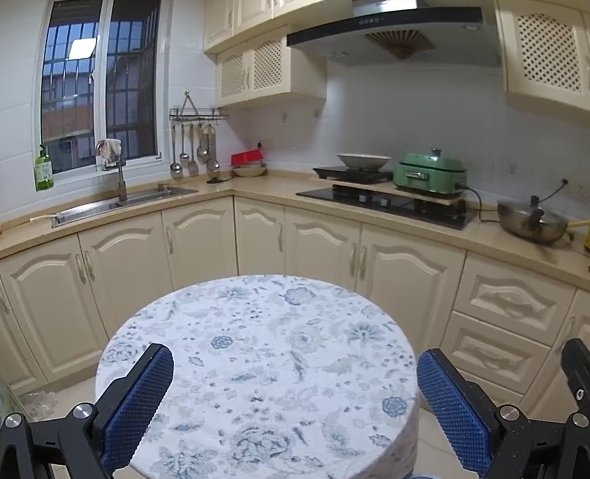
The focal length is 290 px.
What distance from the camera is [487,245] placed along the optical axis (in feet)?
2.498

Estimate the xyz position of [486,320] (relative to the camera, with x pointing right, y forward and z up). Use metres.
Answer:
(0.643, 0.802, -0.256)

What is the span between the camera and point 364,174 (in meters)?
1.177

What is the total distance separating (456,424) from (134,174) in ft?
6.669

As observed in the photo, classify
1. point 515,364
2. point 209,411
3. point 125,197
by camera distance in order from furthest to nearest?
1. point 125,197
2. point 515,364
3. point 209,411

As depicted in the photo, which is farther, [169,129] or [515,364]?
[169,129]

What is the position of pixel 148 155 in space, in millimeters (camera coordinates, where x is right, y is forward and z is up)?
(-1012, 1813, 602)

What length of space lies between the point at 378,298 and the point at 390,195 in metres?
0.494

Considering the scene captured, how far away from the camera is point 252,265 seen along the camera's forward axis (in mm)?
1645

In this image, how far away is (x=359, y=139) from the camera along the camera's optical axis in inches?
63.87

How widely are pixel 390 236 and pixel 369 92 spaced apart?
3.157 ft

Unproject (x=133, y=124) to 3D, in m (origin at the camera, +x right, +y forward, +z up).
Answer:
(-1.087, 1.681, 0.809)

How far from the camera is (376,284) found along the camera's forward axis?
3.616 feet

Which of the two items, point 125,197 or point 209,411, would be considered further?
point 125,197

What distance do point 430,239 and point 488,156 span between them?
2.172 ft

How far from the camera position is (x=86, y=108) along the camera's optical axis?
1429mm

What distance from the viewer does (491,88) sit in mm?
1021

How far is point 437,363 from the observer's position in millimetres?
92

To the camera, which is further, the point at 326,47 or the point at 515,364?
the point at 326,47

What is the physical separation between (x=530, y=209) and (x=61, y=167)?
243.4 cm

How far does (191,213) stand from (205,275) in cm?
36.9

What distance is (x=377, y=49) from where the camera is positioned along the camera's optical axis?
1.189m

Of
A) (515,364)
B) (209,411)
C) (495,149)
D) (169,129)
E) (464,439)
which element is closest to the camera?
(464,439)
